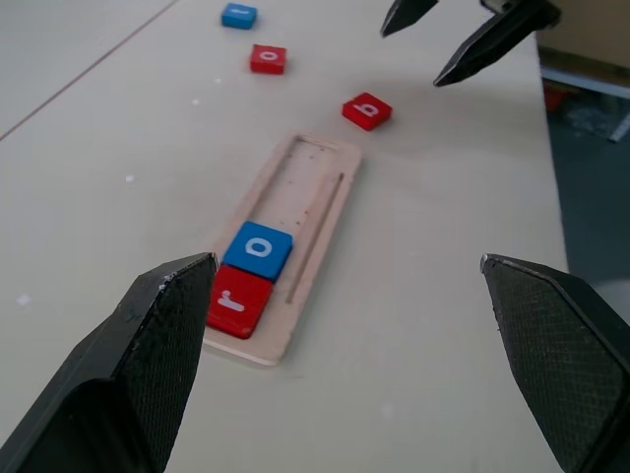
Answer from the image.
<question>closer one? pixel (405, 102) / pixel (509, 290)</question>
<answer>Pixel (509, 290) is in front.</answer>
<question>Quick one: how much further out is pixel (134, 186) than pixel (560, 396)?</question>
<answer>0.175 meters.</answer>
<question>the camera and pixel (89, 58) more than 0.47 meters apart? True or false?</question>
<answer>False.</answer>
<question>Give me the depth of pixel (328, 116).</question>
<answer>About 0.308 meters.</answer>
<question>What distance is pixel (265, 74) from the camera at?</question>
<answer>0.337 meters from the camera.</answer>
